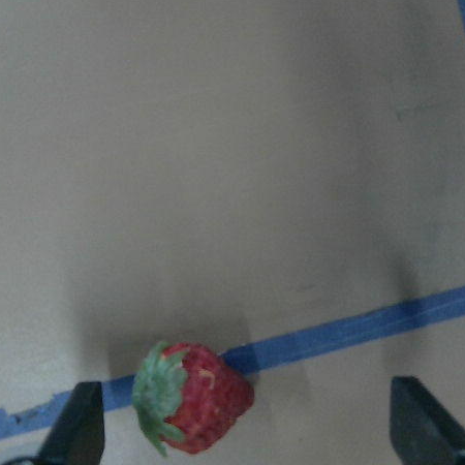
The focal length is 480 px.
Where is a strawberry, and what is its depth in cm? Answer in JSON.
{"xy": [190, 397], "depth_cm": 13.4}
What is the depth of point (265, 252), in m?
0.163
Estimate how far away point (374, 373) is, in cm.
16.5
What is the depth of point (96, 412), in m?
0.140
